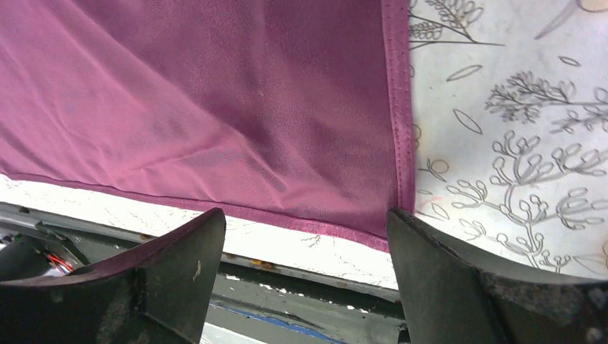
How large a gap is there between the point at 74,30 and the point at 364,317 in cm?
25.6

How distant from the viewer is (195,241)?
0.110m

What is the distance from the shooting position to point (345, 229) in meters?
0.174

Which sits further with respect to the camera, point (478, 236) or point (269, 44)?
point (478, 236)

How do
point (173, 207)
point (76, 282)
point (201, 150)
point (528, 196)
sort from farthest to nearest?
1. point (173, 207)
2. point (201, 150)
3. point (528, 196)
4. point (76, 282)

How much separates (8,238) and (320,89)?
0.583m

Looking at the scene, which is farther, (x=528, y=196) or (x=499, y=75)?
(x=528, y=196)

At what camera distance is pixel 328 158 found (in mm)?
149

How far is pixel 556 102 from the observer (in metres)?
0.099

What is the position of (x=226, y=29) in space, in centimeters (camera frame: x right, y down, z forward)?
(-3.3, -6.0, 12.7)

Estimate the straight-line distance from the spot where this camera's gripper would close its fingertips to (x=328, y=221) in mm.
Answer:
32

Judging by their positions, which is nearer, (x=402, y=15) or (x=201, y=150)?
(x=402, y=15)

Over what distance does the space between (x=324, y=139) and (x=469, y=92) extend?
0.202ft

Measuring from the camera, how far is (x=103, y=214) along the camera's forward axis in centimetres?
30.2

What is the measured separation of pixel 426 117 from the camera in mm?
119

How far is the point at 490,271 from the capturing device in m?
0.071

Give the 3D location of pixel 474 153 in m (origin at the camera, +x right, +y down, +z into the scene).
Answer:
(0.065, -0.009, 0.120)

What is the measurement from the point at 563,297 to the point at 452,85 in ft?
0.264

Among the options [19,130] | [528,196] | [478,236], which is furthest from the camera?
[19,130]

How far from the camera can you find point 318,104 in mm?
133

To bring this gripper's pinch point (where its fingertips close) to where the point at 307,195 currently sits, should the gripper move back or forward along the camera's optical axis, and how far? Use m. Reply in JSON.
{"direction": "forward", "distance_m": 0.020}

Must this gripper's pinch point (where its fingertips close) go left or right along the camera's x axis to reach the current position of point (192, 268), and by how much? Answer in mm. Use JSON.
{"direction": "left", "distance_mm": 39}

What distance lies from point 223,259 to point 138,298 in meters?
0.201

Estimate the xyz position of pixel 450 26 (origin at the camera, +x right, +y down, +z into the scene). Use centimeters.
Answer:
(4.5, -4.7, 9.7)

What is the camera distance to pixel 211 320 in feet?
1.214

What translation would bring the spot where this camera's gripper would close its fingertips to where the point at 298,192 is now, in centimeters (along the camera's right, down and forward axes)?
(-0.4, -0.9, 2.1)

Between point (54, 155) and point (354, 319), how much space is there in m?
0.285
